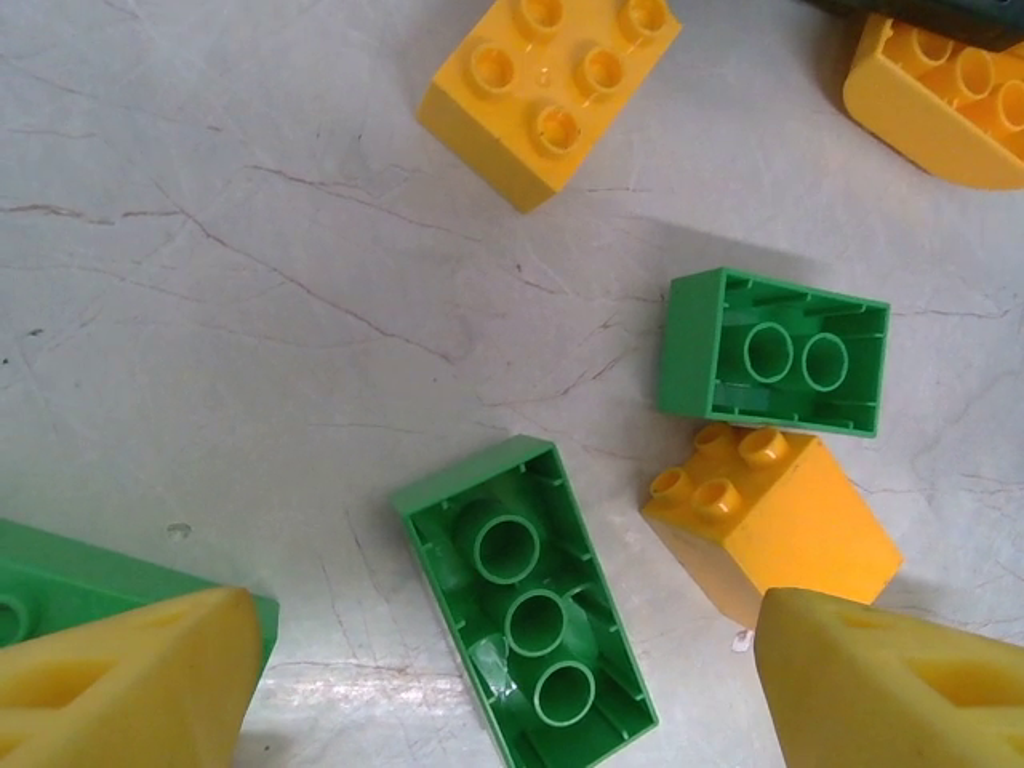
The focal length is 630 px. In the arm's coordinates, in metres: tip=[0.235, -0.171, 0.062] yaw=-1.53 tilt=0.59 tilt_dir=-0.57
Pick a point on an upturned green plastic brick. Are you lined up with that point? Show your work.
Upturned green plastic brick: pixel (528, 599)
Going straight down, the gripper lands at: (442, 564)
Offset right in the image ~ 0.015 m
Offset up in the image ~ -0.007 m
Image right, in the arm's axes = (cos(yaw), sin(yaw)) = (cos(-1.53), sin(-1.53)) = (0.041, -0.999)
Image up, in the arm's axes = (-sin(yaw), cos(yaw)) = (0.999, 0.041)
Move = offset right * image right + offset up * image up = 0.015 * (0.041, -0.999) + (-0.007) * (0.999, 0.041) = (-0.006, -0.015) m
Target = tip + move = (0.235, -0.171) + (-0.006, -0.015) = (0.229, -0.186) m
Length of the move = sqrt((-0.006)**2 + (-0.015)**2) = 0.016 m
Lined up (within 0.02 m)? 0.016 < 0.02, so yes
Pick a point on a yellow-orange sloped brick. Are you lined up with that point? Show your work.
Yellow-orange sloped brick: pixel (776, 528)
Going straight down, the gripper lands at: (442, 564)
Offset right in the image ~ 0.062 m
Offset up in the image ~ 0.006 m
Image right, in the arm's axes = (cos(yaw), sin(yaw)) = (cos(-1.53), sin(-1.53)) = (0.041, -0.999)
Image up, in the arm's axes = (-sin(yaw), cos(yaw)) = (0.999, 0.041)
Move = offset right * image right + offset up * image up = 0.062 * (0.041, -0.999) + 0.006 * (0.999, 0.041) = (0.009, -0.062) m
Target = tip + move = (0.235, -0.171) + (0.009, -0.062) = (0.244, -0.233) m
Length of the move = sqrt(0.009**2 + (-0.062)**2) = 0.063 m
Lined up (within 0.02 m)? 0.063 >= 0.02, so no
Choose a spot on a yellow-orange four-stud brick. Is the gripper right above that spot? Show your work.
Yellow-orange four-stud brick: pixel (551, 95)
Going straight down, the gripper lands at: (442, 564)
Offset right in the image ~ 0.019 m
Offset up in the image ~ 0.092 m
Image right, in the arm's axes = (cos(yaw), sin(yaw)) = (cos(-1.53), sin(-1.53)) = (0.041, -0.999)
Image up, in the arm's axes = (-sin(yaw), cos(yaw)) = (0.999, 0.041)
Move = offset right * image right + offset up * image up = 0.019 * (0.041, -0.999) + 0.092 * (0.999, 0.041) = (0.093, -0.015) m
Target = tip + move = (0.235, -0.171) + (0.093, -0.015) = (0.328, -0.186) m
Length of the move = sqrt(0.093**2 + (-0.015)**2) = 0.094 m
Lined up (within 0.02 m)? 0.094 >= 0.02, so no
